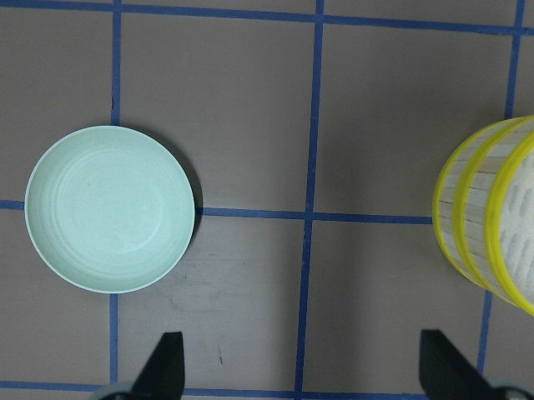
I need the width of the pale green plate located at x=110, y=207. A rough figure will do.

20 cm

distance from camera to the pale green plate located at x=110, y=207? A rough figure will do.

48 cm

